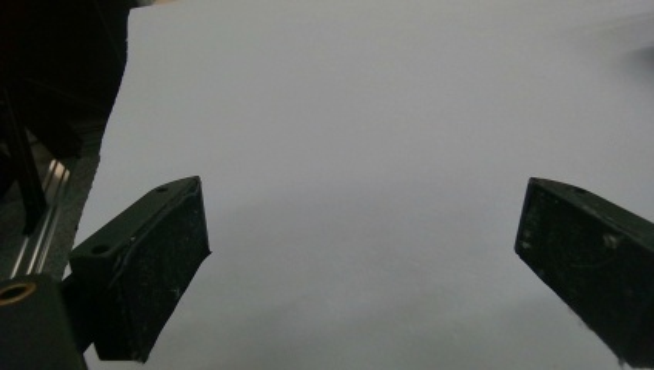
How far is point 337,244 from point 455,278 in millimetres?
59

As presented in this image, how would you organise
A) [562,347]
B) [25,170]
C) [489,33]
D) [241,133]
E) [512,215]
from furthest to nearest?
[25,170]
[489,33]
[241,133]
[512,215]
[562,347]

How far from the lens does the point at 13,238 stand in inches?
45.44

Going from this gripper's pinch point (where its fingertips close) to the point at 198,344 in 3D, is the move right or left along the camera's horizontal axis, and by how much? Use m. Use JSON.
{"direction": "left", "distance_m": 0.066}

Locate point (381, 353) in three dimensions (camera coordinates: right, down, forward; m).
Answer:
(0.023, 0.070, 0.138)

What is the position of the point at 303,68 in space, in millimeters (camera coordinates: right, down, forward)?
(-20, -97, 279)

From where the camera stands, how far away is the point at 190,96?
0.26 meters

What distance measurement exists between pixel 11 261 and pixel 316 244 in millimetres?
1418

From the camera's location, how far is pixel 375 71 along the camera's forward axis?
0.27 meters

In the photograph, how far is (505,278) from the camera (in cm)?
15.6

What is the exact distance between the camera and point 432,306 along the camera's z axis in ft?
0.49

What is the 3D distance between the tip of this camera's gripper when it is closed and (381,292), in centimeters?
6.1

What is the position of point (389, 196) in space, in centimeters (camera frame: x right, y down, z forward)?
(3.5, 0.6, 19.0)

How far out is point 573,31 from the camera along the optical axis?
0.29 metres

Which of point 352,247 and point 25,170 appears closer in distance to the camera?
point 352,247

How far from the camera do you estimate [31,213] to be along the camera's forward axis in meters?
1.18

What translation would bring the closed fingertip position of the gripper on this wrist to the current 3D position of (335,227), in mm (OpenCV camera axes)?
(-5, 15, 66)

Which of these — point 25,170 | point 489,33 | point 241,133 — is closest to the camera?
point 241,133

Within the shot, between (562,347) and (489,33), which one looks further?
(489,33)

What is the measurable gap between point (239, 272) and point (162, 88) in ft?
0.61

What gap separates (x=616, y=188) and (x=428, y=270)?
123 millimetres

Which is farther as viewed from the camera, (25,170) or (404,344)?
(25,170)

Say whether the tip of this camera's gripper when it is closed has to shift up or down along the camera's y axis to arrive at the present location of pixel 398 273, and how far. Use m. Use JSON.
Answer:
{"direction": "down", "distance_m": 0.035}

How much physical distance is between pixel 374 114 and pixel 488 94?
8.7cm

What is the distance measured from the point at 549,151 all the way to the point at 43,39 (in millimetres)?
1410

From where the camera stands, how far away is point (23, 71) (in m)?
1.06

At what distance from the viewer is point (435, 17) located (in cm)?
32.4
